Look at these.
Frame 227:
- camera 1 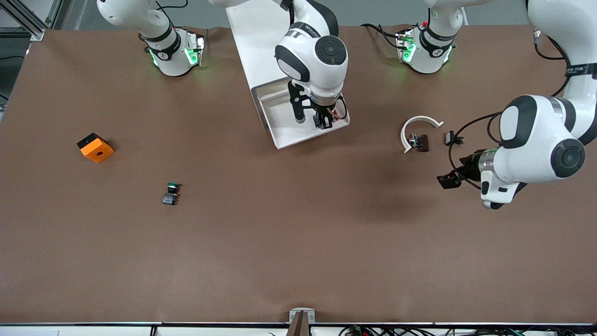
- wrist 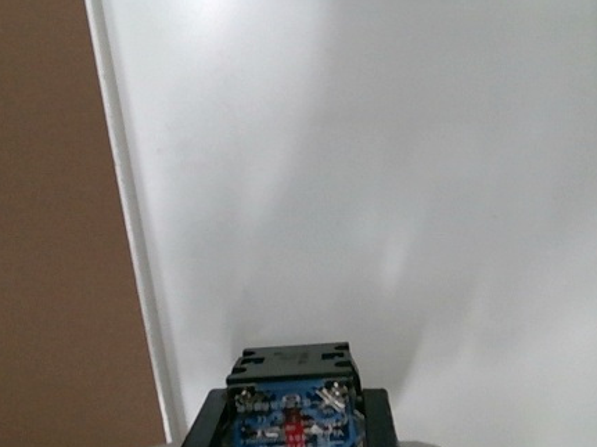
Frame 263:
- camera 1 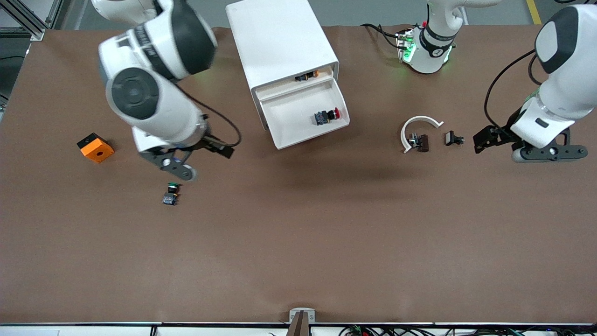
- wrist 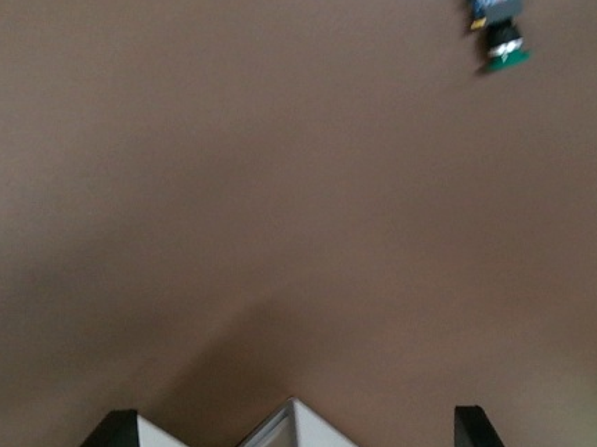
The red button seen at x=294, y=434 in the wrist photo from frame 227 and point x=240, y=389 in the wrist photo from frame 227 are 1.8 cm apart.
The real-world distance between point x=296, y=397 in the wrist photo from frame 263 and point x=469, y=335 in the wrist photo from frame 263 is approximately 19.5 cm.
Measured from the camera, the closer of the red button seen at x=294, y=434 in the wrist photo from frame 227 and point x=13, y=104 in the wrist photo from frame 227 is the red button seen at x=294, y=434 in the wrist photo from frame 227.
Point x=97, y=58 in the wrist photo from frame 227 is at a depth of 15.3 cm.
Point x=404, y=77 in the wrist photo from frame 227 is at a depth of 16.4 cm.
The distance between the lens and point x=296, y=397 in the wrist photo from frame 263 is 56.8 cm.
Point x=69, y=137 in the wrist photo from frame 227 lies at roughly 31.0 cm from the camera.
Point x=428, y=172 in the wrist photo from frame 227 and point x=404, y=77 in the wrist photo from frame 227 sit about 3.1 cm from each other.
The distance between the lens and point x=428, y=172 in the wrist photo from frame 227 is 16.8 cm.
